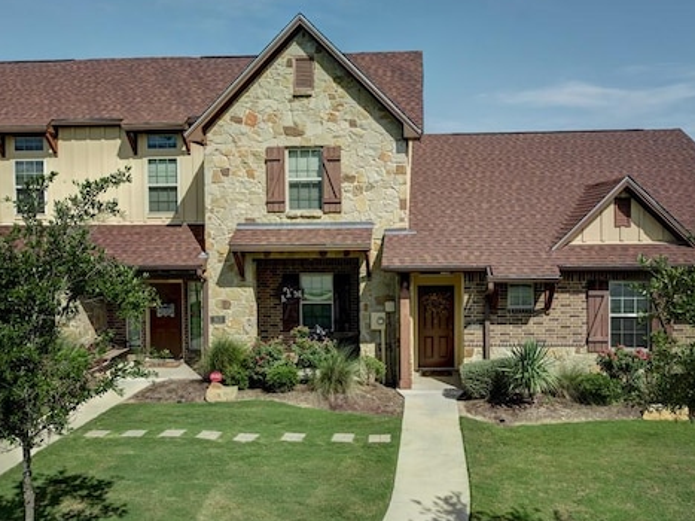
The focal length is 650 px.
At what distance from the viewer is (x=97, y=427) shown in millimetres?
14312

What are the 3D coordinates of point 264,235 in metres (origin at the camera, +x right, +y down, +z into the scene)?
(-2.26, -0.67, 17.91)

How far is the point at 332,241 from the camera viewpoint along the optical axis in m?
17.3

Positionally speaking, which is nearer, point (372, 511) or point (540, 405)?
point (372, 511)

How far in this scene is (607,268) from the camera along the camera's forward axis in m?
16.7

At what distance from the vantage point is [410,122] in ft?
56.8

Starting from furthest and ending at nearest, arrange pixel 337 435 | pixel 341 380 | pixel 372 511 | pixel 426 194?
pixel 426 194, pixel 341 380, pixel 337 435, pixel 372 511

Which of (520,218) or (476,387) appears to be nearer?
(476,387)

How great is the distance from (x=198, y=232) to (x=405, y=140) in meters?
6.83

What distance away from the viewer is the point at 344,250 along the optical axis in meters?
17.5

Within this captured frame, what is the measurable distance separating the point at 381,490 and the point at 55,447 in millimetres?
6631

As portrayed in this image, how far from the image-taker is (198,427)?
14113mm

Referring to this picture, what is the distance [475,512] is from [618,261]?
942 cm

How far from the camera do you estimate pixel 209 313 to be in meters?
18.6

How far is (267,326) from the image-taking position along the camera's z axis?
1916 centimetres

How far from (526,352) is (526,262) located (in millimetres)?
2733

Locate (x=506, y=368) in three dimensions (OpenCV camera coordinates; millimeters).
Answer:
(3810, 2577, 15494)

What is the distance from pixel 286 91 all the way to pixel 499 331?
8.72 metres

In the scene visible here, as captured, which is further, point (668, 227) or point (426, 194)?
point (426, 194)

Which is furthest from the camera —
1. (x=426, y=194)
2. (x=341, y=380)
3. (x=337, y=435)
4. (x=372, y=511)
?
(x=426, y=194)

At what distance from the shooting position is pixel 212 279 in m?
18.5

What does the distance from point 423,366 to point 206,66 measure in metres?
12.4

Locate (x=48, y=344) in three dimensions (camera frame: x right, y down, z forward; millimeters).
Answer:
(-3565, 1001, 8025)
